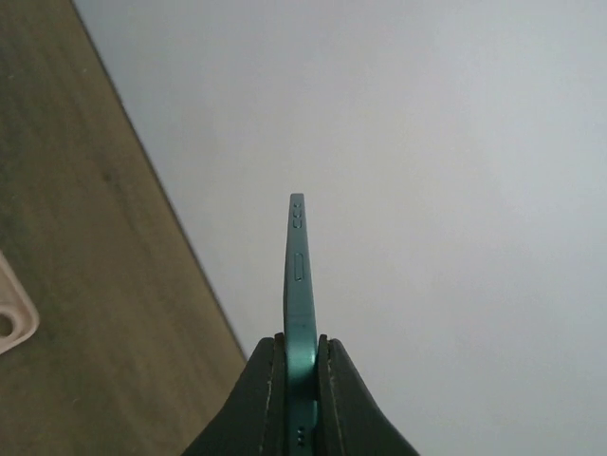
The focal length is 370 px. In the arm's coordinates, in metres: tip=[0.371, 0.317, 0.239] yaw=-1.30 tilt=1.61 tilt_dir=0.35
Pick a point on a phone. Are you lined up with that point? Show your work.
Phone: at (301, 285)
Spot straight below the gripper: left of the image
Gap right in the image ~ -0.013 m, after correcting for the viewing angle (in raw pixels, the point is right of the landing spot)
Gap up in the image ~ 0.016 m
Image right, in the arm's axes = (cos(yaw), sin(yaw)) = (cos(-1.30), sin(-1.30)) = (0.267, -0.964)
Image up, in the arm's axes = (-sin(yaw), cos(yaw)) = (0.964, 0.267)
Move = gap right * image right + gap up * image up = -0.013 * (0.267, -0.964) + 0.016 * (0.964, 0.267) = (0.012, 0.017) m
New position = tip + move = (0.371, 0.317) + (0.012, 0.017) = (0.383, 0.334) m
Distance to move = sqrt(0.012**2 + 0.017**2) = 0.021 m
Lined up (within 0.02 m)? 0.021 >= 0.02, so no
